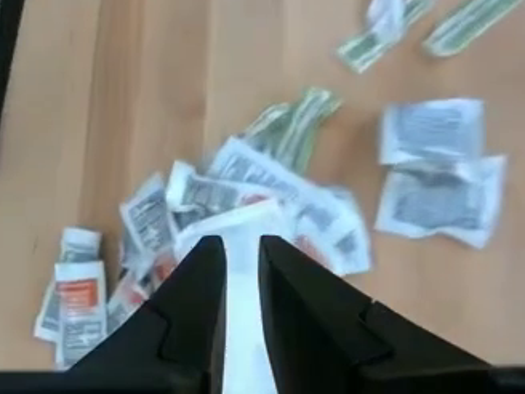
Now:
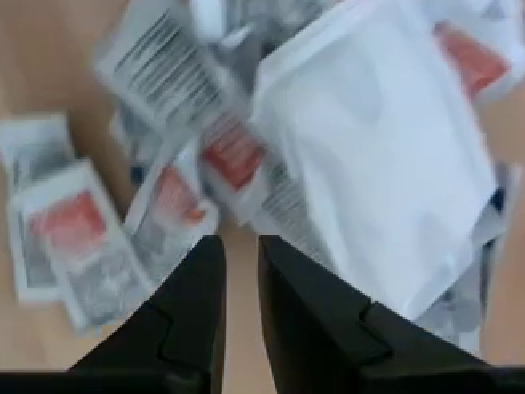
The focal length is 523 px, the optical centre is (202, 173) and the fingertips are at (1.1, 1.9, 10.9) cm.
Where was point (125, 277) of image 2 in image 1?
[94, 338]
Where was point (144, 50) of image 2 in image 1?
[144, 205]
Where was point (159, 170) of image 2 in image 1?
[131, 272]
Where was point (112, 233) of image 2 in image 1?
[99, 308]
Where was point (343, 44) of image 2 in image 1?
[239, 226]
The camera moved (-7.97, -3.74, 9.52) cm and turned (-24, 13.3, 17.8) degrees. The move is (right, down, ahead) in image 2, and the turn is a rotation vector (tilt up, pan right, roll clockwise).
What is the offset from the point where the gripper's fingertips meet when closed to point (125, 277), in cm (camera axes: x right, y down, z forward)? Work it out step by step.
In image 1: (94, 338)
Lens distortion: small
Without the rotation = (94, 338) rotated by (24, -13.3, -17.8) degrees = (-7, 164)
Parallax in x = -7 - 125 = -132 px
Pixels from centre = -7 - 202 = -209 px
Depth = (focal length * move right - pixels from centre * move ahead) / parallax = (523 * (-7.97) - (-209) * 9.52) / (-132) = (-4168.31 - (-1989.68)) / (-132) = -2178.63 / (-132) = 16.5 cm
Right of the camera = (x - centre x) * depth / focal length = (125 - 202) * 16.5 / 523 = -2.4 cm
Down from the camera = (y - centre y) * depth / focal length = (277 - 173) * 16.5 / 523 = 3.3 cm
Offset = (right, down, depth) - fingertips = (-2.4, 3.3, 16.5) - (1.1, 1.9, 10.9) = (-3.5, 1.4, 5.6) cm
Is that point where the fingertips would close? no
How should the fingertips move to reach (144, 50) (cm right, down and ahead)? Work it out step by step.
In image 1: (144, 205)
Lens distortion: small
Without the rotation = (144, 205) rotated by (24, -13.3, -17.8) degrees = (-14, 15)
Parallax in x = -14 - 144 = -158 px
Pixels from centre = -14 - 202 = -216 px
Depth = (focal length * move right - pixels from centre * move ahead) / parallax = (523 * (-7.97) - (-216) * 9.52) / (-158) = (-4168.31 - (-2056.32)) / (-158) = -2111.99 / (-158) = 13.4 cm
Right of the camera = (x - centre x) * depth / focal length = (144 - 202) * 13.4 / 523 = -1.5 cm
Down from the camera = (y - centre y) * depth / focal length = (50 - 173) * 13.4 / 523 = -3.2 cm
Offset = (right, down, depth) - fingertips = (-1.5, -3.2, 13.4) - (1.1, 1.9, 10.9) = (-2.6, -5.1, 2.5) cm
Is that point where the fingertips would close? no
